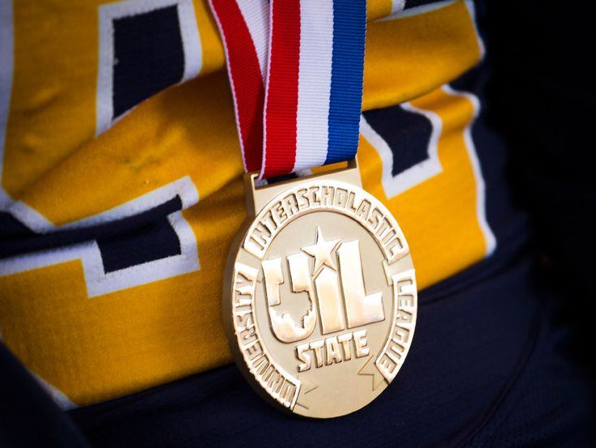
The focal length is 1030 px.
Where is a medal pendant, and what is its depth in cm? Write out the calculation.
Location: (318, 293)
Opposite edges: (313, 177), (325, 417)
Size in pixels = √((325 - 313)² + (417 - 177)²) = 240 px
Actual size ≈ 6.6 cm
Distance from the camera = focal length × actual size / size in pixels = 1030 × 6.6 / 240 = 28.3 cm
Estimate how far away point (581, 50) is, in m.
0.343
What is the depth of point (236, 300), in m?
0.271
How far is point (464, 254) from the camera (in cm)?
32.1
